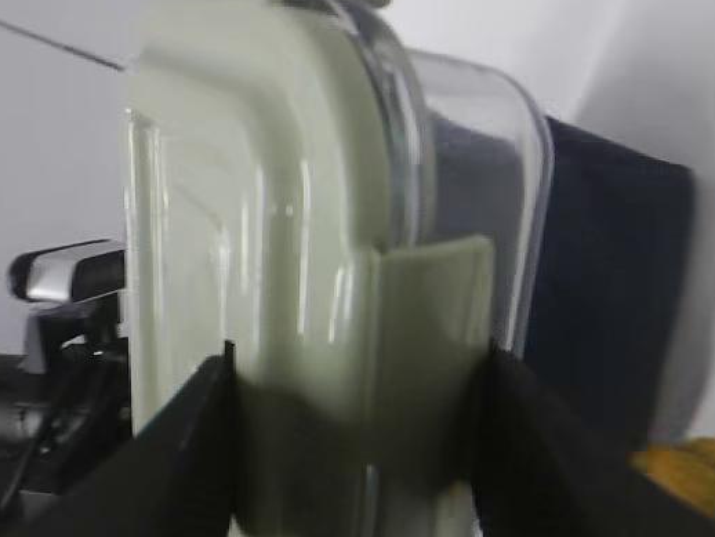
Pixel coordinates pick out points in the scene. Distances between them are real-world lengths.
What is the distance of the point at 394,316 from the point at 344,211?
1.5 cm

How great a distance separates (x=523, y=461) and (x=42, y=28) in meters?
0.824

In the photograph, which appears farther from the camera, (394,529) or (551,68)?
(551,68)

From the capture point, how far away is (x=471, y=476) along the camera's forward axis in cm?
11.3

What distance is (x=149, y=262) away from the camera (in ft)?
0.469

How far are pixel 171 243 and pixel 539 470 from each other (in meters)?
0.082

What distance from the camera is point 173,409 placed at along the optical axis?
95 mm

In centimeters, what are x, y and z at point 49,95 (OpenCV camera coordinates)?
(-35.7, -20.0, 78.8)

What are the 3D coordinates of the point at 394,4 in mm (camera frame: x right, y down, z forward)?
(39, -281, 717)

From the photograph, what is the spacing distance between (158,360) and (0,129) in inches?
30.09

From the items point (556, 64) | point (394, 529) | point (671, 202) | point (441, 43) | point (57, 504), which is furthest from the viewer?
point (441, 43)

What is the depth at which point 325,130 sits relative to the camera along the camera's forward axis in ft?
0.285

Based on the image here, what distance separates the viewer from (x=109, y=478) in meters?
0.079

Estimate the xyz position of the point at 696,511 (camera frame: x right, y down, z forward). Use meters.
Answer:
(0.036, 0.026, 0.073)

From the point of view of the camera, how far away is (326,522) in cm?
9.6

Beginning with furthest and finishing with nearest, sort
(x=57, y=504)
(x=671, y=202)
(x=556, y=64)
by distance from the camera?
(x=556, y=64), (x=671, y=202), (x=57, y=504)

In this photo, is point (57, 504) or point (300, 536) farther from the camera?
point (300, 536)

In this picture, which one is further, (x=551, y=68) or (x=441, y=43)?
(x=441, y=43)

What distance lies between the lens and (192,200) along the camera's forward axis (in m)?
0.121

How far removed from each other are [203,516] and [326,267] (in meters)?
0.035

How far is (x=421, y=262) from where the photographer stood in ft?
0.282

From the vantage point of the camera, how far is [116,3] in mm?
769

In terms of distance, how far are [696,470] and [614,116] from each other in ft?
0.750
